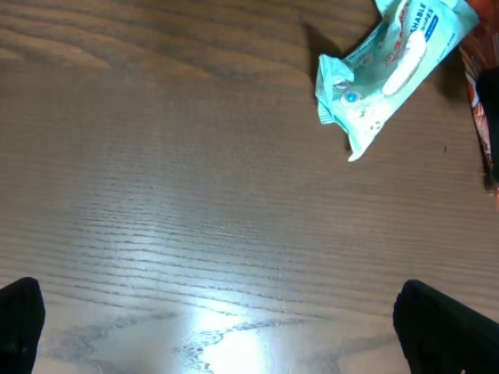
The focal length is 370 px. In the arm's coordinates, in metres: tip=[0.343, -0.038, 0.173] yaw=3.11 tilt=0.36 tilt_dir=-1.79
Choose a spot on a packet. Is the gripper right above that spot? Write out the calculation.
Packet: pixel (367, 83)
Where the gripper would land: (197, 189)
Error right in the picture ≈ 0.109 m
Error up in the picture ≈ 0.075 m
Picture right, in the arm's axes = (cos(yaw), sin(yaw)) = (cos(3.11), sin(3.11)) = (-1.000, 0.032)
Picture up, in the arm's axes = (-sin(yaw), cos(yaw)) = (-0.032, -1.000)
Move = error right · picture right + error up · picture up = 0.109 · (-1.000, 0.032) + 0.075 · (-0.032, -1.000) = (-0.111, -0.072) m
Goal = tip + move = (0.343, -0.038) + (-0.111, -0.072) = (0.232, -0.110) m
Distance to move = √((-0.111)² + (-0.072)²) = 0.132 m
Lined up (within 0.02 m)? 0.132 ≥ 0.02, so no
